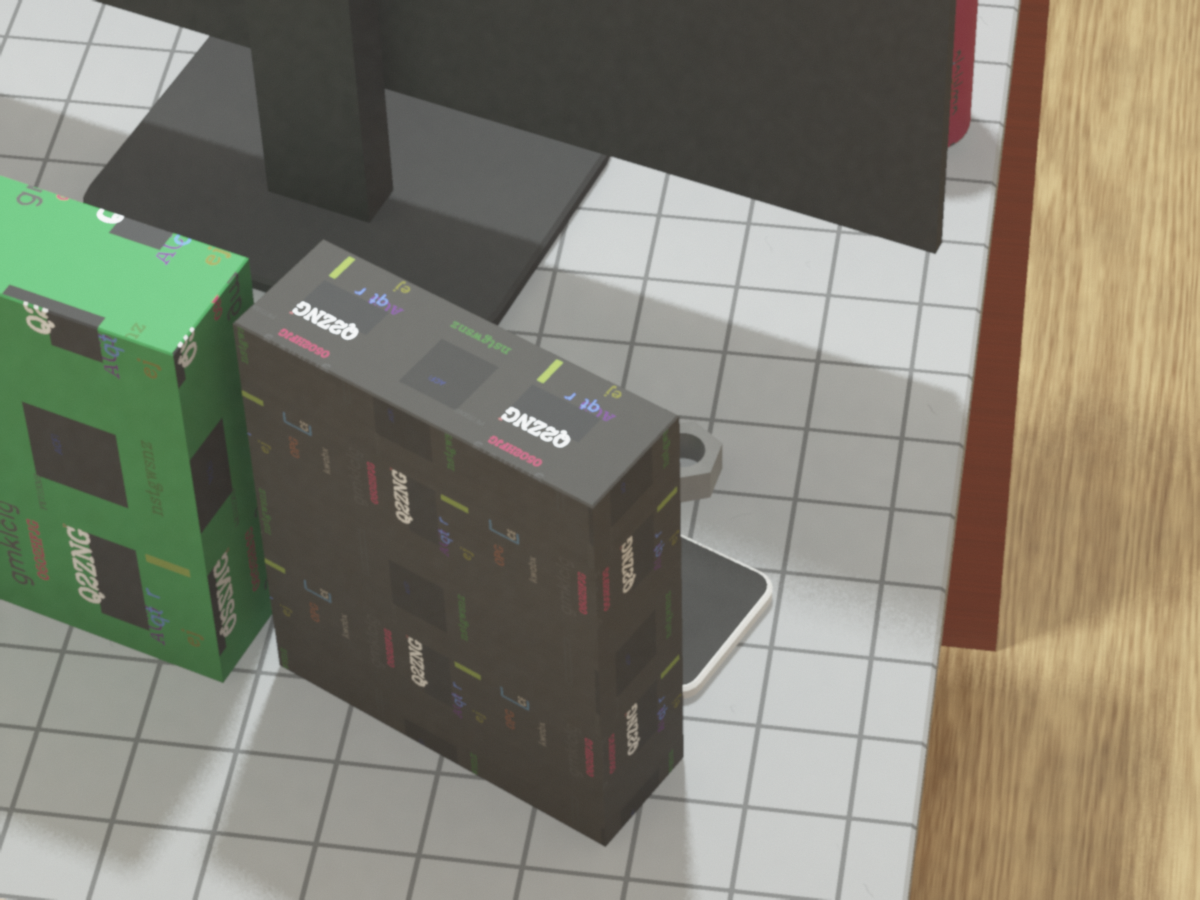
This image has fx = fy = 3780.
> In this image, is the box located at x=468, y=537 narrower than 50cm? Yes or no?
yes
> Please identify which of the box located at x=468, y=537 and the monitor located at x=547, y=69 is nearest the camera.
Should be the box.
